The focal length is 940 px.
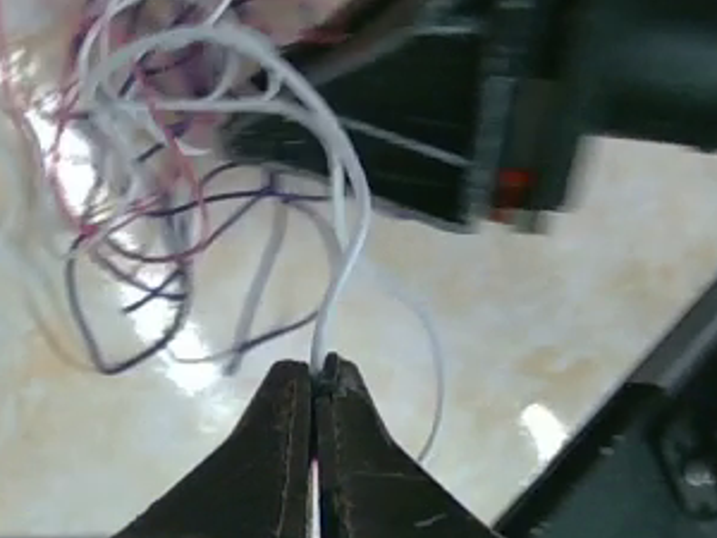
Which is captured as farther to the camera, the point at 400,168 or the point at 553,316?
the point at 553,316

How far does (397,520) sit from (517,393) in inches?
13.09

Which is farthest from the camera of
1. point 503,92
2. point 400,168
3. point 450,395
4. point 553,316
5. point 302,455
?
point 553,316

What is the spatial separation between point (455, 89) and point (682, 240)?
0.887ft

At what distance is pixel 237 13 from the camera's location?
31.3cm

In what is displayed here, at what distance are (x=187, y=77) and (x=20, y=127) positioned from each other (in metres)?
0.056

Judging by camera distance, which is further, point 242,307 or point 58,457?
point 242,307

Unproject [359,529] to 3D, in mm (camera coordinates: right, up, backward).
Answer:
(0, -23, -81)

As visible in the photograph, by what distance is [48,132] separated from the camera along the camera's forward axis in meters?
0.276

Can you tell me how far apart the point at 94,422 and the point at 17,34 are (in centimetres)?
12.0

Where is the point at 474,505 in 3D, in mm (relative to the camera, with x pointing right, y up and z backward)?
(48, -100, -397)

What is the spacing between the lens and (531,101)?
0.233 m

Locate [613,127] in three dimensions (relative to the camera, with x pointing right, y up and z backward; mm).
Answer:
(65, 36, -243)

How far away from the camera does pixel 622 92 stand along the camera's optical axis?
23.1 cm

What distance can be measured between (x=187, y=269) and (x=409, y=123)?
0.096 metres

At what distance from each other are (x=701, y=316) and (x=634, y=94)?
0.927 ft

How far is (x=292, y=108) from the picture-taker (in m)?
0.262

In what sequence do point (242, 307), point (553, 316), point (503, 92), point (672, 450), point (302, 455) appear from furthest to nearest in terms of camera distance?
1. point (672, 450)
2. point (553, 316)
3. point (242, 307)
4. point (503, 92)
5. point (302, 455)

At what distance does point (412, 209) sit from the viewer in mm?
272

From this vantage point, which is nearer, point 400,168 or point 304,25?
point 400,168

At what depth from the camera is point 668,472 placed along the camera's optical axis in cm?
46.1

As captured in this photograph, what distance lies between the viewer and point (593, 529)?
0.432 meters

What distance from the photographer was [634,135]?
24.5 centimetres
